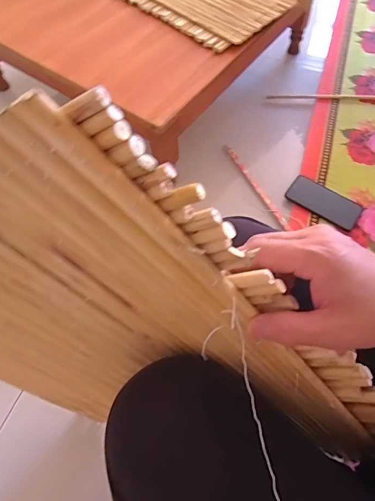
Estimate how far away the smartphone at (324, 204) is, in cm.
88.9
